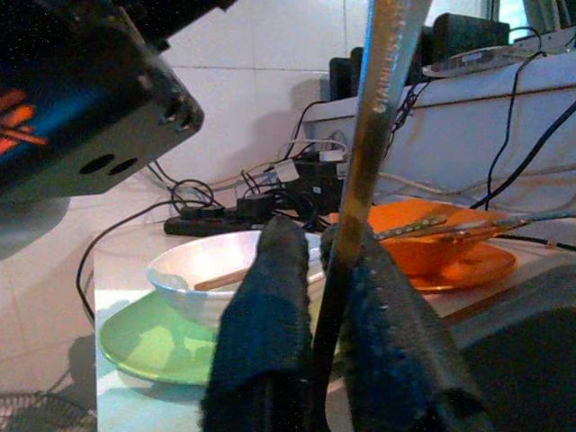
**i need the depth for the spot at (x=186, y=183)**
80.6 centimeters

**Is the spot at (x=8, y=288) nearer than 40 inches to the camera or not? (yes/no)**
yes

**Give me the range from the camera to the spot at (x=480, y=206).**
51.2 centimeters

